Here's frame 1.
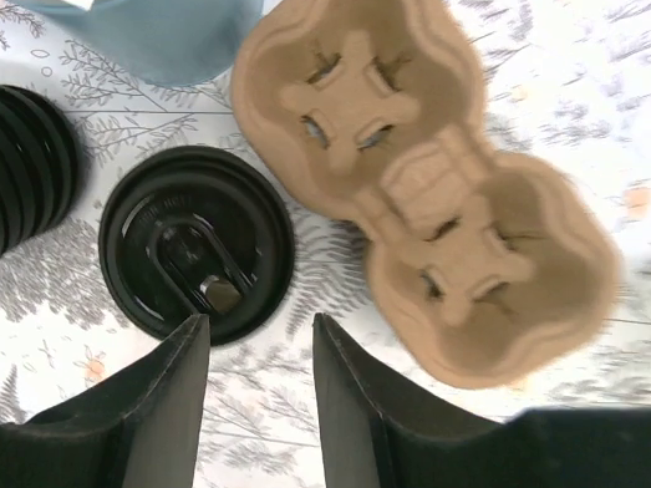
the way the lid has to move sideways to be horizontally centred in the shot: right.
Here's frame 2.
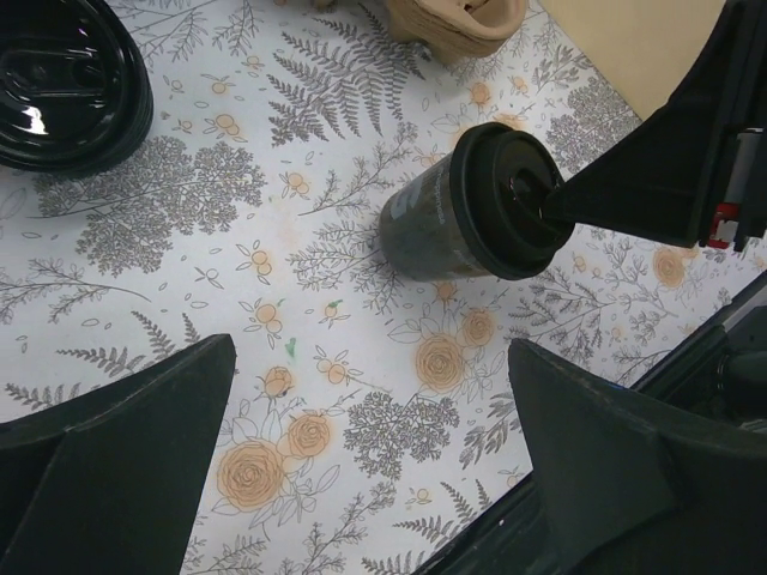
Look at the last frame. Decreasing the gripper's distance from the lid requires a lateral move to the right.
